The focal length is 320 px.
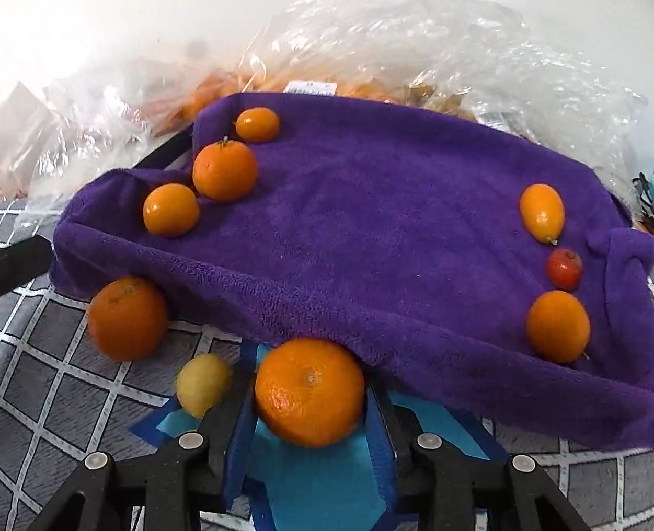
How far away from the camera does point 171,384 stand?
0.122m

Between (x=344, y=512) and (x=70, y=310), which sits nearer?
(x=344, y=512)

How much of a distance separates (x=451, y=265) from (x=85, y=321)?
20.5 centimetres

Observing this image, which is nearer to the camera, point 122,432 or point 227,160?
point 122,432

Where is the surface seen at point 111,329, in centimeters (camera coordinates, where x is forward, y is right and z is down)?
(11.4, -9.2, 2.5)

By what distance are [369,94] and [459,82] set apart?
0.309ft

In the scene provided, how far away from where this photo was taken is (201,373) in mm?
107

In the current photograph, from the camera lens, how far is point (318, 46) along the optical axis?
0.287m

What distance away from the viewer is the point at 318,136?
0.255 meters

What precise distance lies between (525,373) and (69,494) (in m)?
0.137

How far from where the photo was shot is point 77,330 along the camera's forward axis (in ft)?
0.456

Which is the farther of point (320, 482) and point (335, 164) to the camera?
point (335, 164)

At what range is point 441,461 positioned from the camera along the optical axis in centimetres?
6.5

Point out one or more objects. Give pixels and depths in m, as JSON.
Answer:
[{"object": "small yellow fruit", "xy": [203, 383], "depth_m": 0.104}, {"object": "blue mat", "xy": [320, 507], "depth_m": 0.091}, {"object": "large orange", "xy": [310, 391], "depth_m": 0.096}, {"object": "purple towel", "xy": [382, 235], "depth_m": 0.176}]

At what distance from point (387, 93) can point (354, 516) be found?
327 millimetres

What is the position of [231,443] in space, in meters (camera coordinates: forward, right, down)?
(0.072, -0.025, 0.046)

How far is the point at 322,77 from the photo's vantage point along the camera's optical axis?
0.935 ft

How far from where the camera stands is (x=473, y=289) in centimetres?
15.0
